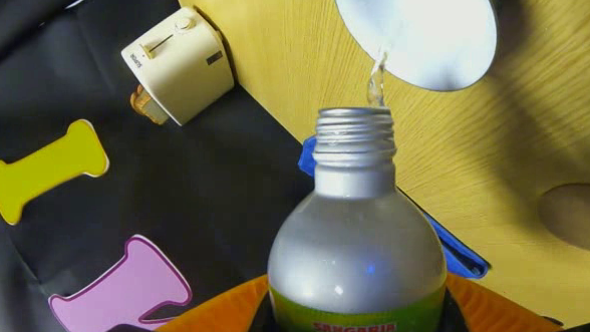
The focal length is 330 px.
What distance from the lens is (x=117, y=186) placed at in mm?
532

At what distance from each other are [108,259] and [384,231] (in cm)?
57.8

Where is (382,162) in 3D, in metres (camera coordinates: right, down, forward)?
(0.025, -0.001, 0.089)

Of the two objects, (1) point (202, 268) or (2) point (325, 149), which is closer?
(2) point (325, 149)

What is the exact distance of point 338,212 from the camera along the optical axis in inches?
3.59

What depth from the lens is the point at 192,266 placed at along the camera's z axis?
0.518 m

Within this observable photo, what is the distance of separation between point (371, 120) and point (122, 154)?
566 mm

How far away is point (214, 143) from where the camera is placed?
23.85 inches

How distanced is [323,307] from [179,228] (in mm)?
516

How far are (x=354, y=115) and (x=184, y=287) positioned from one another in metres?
0.524

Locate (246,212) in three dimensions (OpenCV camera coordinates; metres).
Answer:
(-0.089, 0.093, 0.571)

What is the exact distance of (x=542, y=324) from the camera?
69 millimetres

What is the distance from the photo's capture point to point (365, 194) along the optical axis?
0.091m

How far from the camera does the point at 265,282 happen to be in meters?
0.127

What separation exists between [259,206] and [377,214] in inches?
19.70

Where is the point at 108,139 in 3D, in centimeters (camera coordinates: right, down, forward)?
(-35.0, -4.1, 52.8)

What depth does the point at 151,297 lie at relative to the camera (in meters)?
0.474

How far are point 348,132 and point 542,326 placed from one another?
0.311 feet

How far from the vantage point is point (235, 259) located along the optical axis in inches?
20.90

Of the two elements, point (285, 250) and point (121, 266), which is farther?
point (121, 266)

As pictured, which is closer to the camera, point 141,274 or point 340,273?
point 340,273
